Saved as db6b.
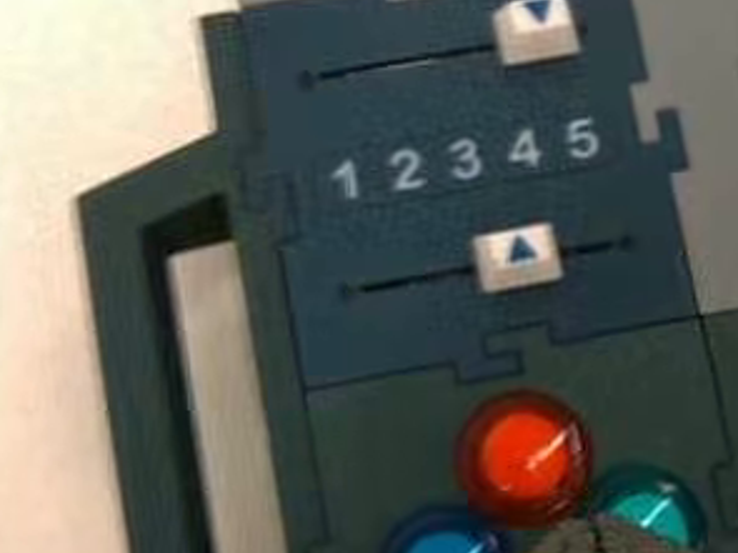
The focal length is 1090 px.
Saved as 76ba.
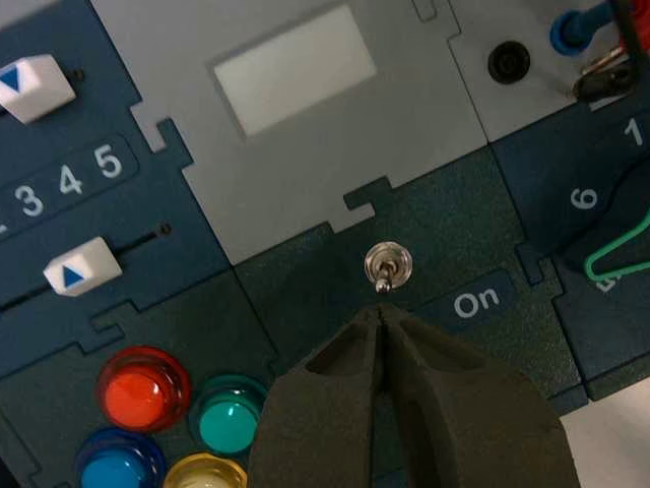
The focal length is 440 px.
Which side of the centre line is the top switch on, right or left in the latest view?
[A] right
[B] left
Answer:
B
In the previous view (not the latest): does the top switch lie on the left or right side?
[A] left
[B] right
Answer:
B
